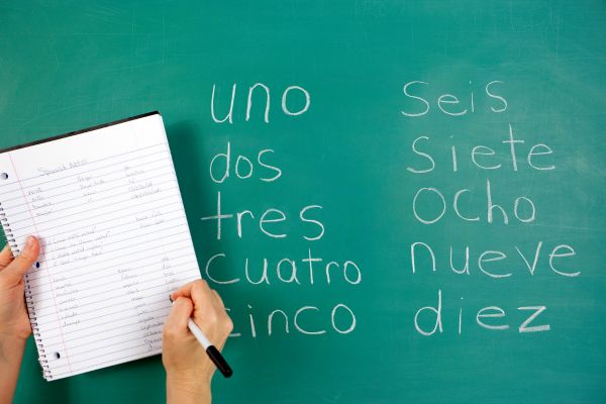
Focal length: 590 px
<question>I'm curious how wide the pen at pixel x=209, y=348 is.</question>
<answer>12 millimetres</answer>
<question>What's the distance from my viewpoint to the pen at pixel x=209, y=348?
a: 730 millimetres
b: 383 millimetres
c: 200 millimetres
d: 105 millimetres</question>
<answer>a</answer>
